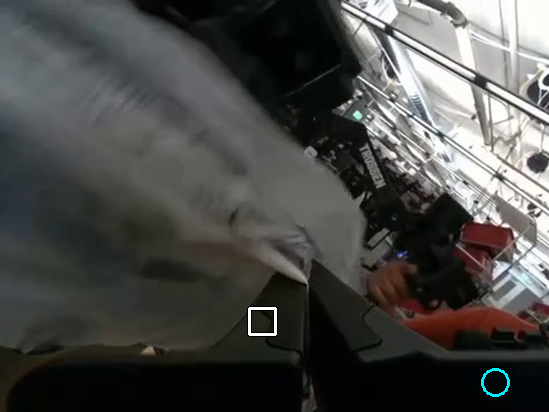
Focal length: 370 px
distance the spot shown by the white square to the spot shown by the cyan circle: 0.039 m
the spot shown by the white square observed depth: 0.067 m
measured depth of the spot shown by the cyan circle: 0.036 m
